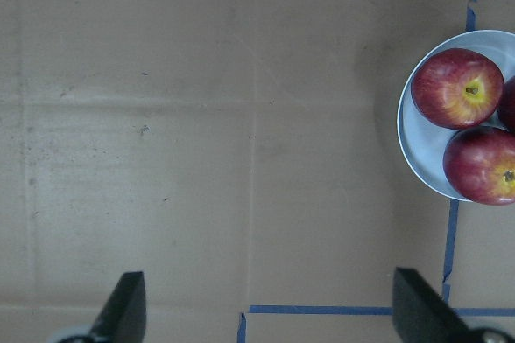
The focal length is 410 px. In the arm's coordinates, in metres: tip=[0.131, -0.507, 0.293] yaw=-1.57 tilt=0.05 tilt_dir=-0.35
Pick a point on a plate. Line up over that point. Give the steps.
Plate: pixel (422, 139)
Where the gripper would land: (245, 172)
Offset right in the picture ≈ 0.194 m
Offset up in the picture ≈ 0.031 m
Picture right, in the arm's axes = (cos(yaw), sin(yaw)) = (cos(-1.57), sin(-1.57)) = (0.001, -1.000)
Picture up, in the arm's axes = (-sin(yaw), cos(yaw)) = (1.000, 0.001)
Move = offset right * picture right + offset up * picture up = 0.194 * (0.001, -1.000) + 0.031 * (1.000, 0.001) = (0.031, -0.194) m
New position = tip + move = (0.131, -0.507) + (0.031, -0.194) = (0.162, -0.701) m
Distance to move = sqrt(0.031^2 + (-0.194)^2) = 0.196 m
Lined up before moving (within 0.02 m)? 0.196 >= 0.02, so no
